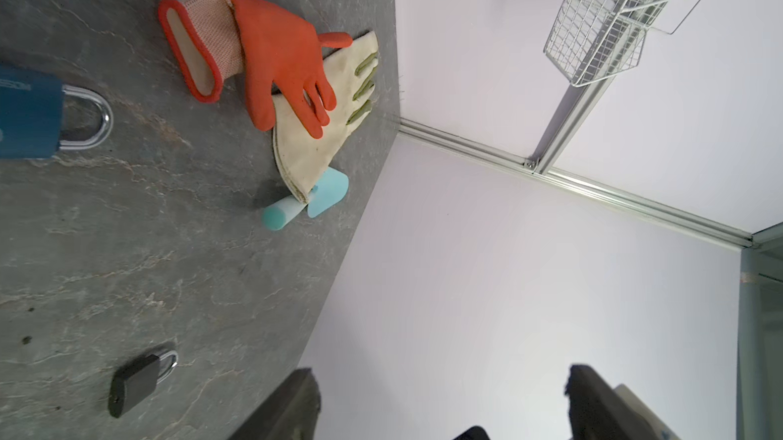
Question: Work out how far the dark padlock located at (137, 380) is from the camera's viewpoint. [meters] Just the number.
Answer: 0.253

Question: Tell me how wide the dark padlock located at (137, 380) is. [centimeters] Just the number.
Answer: 3.0

